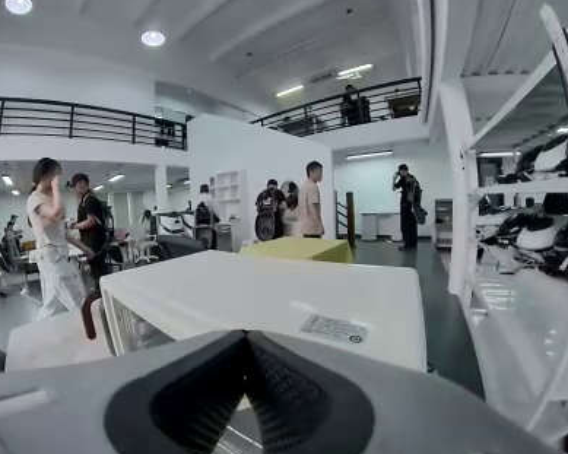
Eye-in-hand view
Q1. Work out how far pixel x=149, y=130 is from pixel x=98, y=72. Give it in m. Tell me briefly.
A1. Around 1.89 meters.

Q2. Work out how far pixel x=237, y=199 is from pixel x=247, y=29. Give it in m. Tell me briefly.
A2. Around 4.31 meters.

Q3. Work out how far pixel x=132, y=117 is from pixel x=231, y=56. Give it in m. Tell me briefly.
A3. Around 3.26 meters.

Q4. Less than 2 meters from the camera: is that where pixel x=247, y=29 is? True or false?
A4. False.

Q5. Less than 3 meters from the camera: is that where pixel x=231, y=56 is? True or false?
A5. False.

